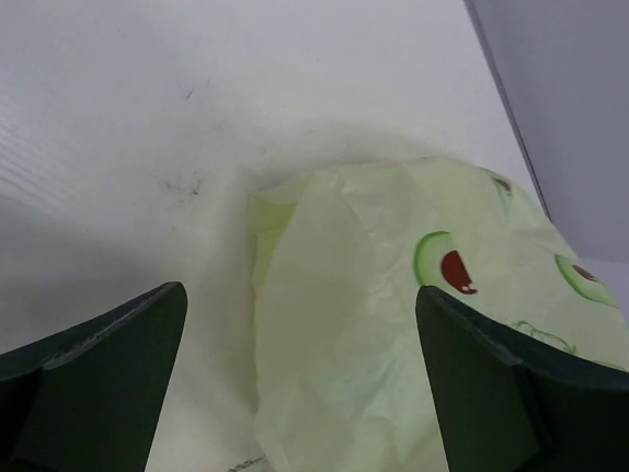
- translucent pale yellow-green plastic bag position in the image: (354, 336)
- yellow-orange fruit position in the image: Not in this picture
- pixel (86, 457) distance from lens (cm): 8.6
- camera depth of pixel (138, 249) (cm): 18.7
